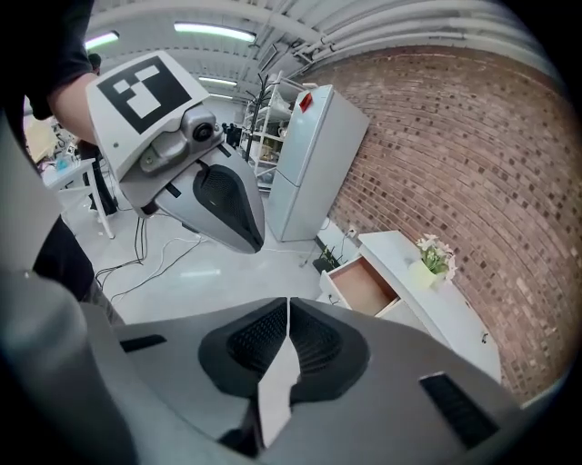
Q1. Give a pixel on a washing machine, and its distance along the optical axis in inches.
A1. Not in the image

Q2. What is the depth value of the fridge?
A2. 42.9 inches

